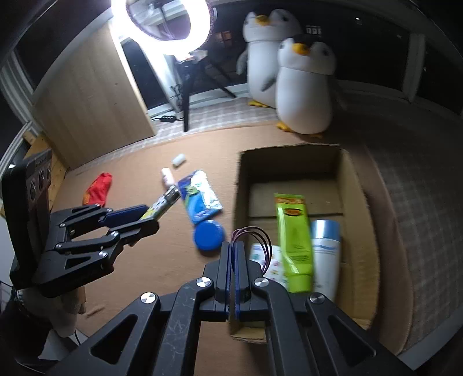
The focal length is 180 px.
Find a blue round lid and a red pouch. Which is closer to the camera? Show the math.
Blue round lid: at (208, 238), depth ≈ 27.1 cm
Red pouch: at (98, 188), depth ≈ 37.8 cm
Compare the depths: 27.1 < 37.8
Closer to the camera: blue round lid
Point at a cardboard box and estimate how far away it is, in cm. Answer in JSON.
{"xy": [356, 202], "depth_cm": 20.8}
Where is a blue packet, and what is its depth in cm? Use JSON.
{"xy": [200, 197], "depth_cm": 32.1}
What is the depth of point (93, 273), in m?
0.091
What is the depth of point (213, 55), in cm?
40.9
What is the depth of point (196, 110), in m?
0.509
